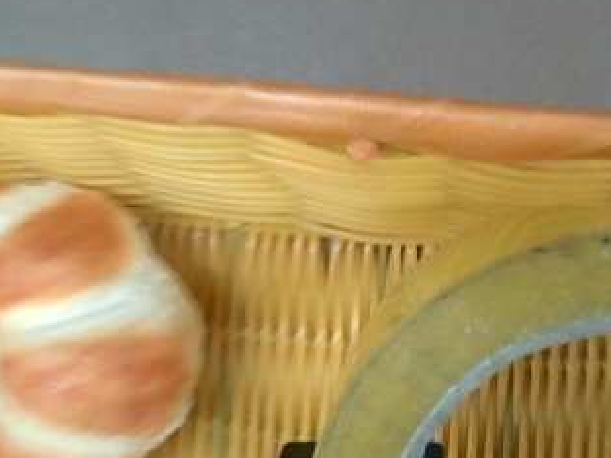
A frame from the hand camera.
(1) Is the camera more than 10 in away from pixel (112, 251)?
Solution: No
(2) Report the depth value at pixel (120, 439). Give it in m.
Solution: 0.208
